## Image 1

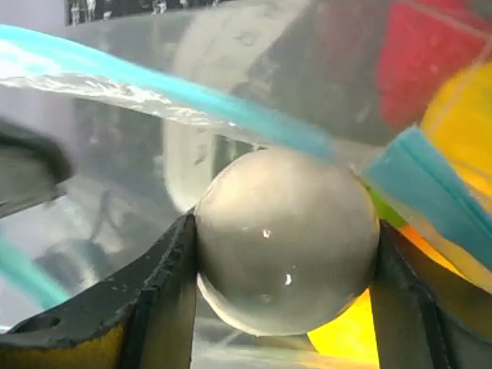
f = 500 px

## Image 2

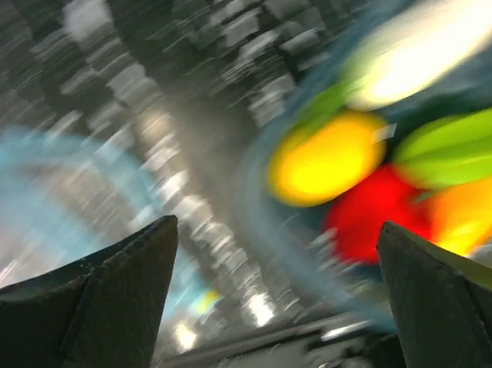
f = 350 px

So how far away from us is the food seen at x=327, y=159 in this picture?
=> It's roughly 0.267 m from the lens.
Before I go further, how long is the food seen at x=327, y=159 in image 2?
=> Roughly 0.098 m.
